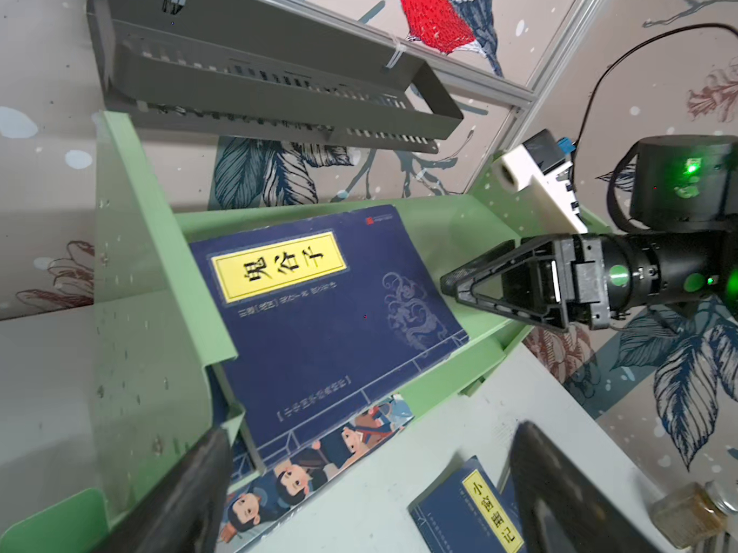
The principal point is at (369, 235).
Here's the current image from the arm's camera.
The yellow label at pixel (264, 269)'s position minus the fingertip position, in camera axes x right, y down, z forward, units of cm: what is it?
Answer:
[-6.8, -2.7, 14.7]
